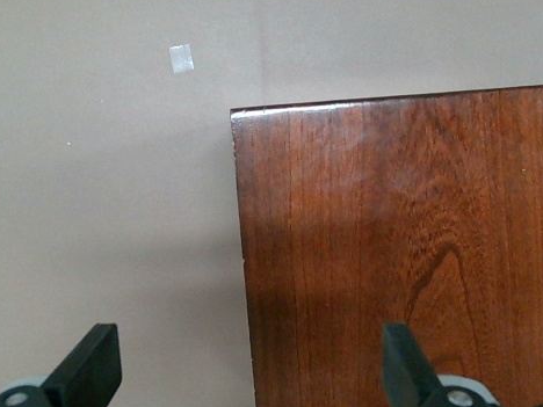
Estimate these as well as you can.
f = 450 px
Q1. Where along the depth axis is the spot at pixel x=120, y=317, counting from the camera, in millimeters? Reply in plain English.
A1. Estimated at 559 mm.

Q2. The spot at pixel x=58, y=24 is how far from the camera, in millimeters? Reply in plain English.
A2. I'd estimate 498 mm.

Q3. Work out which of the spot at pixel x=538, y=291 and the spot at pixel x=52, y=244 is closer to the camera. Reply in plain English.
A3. The nearer one is the spot at pixel x=538, y=291.

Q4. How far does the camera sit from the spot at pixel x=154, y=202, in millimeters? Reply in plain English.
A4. Maybe 538 mm.

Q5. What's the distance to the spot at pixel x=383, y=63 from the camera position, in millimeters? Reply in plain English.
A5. The spot at pixel x=383, y=63 sits about 525 mm away.

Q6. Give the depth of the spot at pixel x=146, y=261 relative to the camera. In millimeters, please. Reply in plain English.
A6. It's 549 mm away.

